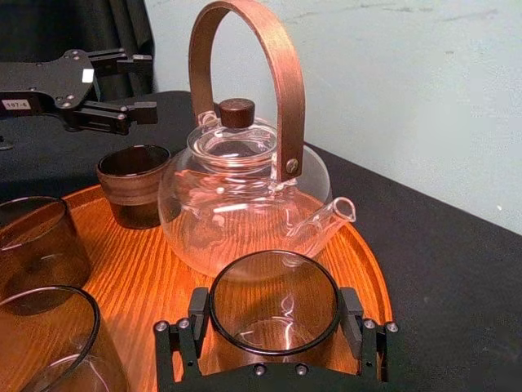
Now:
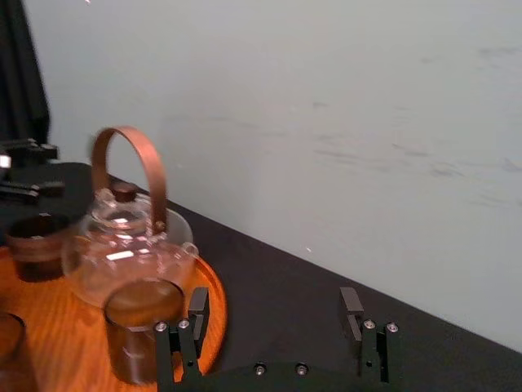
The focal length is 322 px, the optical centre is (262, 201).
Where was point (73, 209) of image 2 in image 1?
[176, 141]
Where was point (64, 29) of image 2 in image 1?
out of view
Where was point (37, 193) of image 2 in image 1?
[124, 116]
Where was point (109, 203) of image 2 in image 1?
[214, 130]
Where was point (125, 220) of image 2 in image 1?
[236, 155]
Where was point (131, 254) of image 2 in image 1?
[245, 206]
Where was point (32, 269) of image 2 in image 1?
[128, 213]
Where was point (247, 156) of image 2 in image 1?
[403, 64]
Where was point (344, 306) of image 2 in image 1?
on the gripper
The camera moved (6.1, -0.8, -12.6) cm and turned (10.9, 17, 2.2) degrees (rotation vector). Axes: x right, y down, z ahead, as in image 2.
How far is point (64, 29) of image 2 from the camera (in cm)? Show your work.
Match in image 1: out of view, so can't triangulate
Depth by eye ≈ 77.9 cm
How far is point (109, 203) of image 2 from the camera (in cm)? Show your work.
Match in image 1: (214, 130)
Lens distortion: small
Corrected for the turn = (214, 130) rotated by (-10.9, -17, -2.2) degrees = (109, 193)
Parallax in y = 193 − 203 = -10 px
Pixels from centre = 193 − 201 = -8 px
Depth = (focal length × move down − pixels from centre × move ahead) / parallax = (322 × (-0.8) − (-8) × (-12.6)) / (-10) = (-257.6 − 100.8) / (-10) = -358.4 / (-10) = 35.8 cm
